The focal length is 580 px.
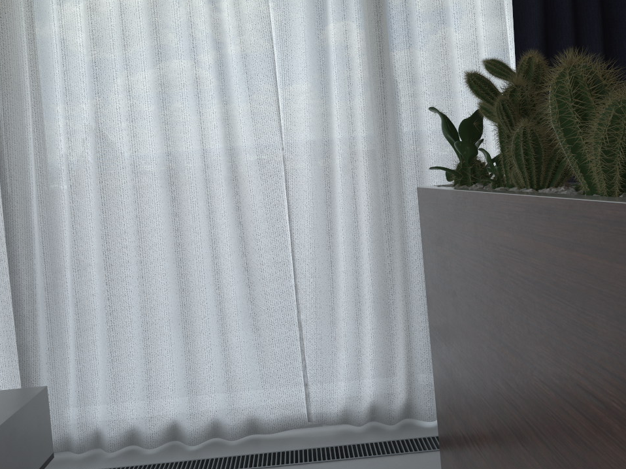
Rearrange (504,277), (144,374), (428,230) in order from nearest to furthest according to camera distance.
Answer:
1. (504,277)
2. (428,230)
3. (144,374)

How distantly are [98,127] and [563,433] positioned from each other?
6.30 ft

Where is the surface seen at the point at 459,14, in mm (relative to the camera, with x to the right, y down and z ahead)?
(584, -877, 2249)

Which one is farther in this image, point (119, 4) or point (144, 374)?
point (144, 374)

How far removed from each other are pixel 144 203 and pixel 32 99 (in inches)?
22.5

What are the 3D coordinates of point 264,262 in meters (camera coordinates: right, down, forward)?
(-0.19, 0.11, 2.31)

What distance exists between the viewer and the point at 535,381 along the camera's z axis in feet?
2.86

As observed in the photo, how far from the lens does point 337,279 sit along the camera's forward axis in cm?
229

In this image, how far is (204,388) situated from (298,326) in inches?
17.6

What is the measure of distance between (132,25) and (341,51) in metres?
0.83

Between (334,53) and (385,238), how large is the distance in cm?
76

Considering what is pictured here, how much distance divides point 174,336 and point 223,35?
120 centimetres

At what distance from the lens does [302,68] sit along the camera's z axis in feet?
7.41

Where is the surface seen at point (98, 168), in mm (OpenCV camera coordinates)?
(-822, -254, 2192)

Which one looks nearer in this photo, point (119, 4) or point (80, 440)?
point (119, 4)

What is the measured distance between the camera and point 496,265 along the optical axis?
982 millimetres

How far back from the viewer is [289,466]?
2125 mm

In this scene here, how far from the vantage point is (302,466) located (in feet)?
6.95

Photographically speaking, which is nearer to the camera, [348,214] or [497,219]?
[497,219]

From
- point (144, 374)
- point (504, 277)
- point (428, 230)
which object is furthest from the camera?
point (144, 374)

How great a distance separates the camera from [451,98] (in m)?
2.20

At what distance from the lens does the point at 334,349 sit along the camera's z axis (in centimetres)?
230

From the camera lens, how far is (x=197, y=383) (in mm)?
2310
